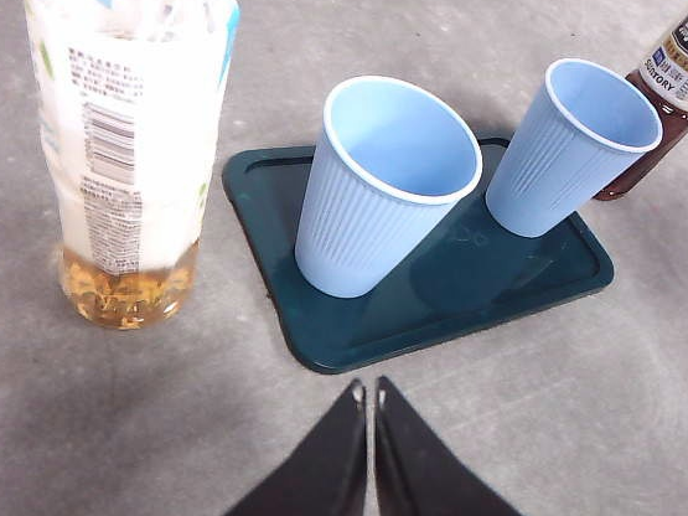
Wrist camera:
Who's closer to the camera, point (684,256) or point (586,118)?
point (586,118)

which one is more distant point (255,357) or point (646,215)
point (646,215)

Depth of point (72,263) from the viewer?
0.262 m

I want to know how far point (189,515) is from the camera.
0.256 m

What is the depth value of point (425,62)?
0.524 m

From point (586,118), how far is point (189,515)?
0.355 m

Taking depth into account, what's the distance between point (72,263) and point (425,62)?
0.377 m

